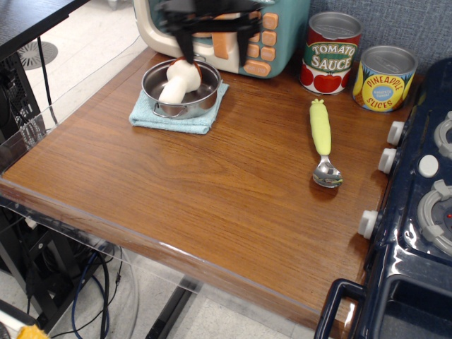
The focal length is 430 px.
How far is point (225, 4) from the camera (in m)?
0.419
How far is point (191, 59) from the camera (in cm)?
46.0
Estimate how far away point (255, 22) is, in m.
0.427
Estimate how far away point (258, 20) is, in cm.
42.5
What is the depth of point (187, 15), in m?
0.444
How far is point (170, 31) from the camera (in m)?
0.443
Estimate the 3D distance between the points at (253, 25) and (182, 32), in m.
0.071
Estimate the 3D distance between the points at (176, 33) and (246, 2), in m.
0.076
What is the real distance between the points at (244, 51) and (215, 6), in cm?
5.6
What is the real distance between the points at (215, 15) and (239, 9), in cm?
2.4
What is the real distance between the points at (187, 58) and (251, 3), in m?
0.090
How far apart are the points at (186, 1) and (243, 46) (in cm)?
7.1
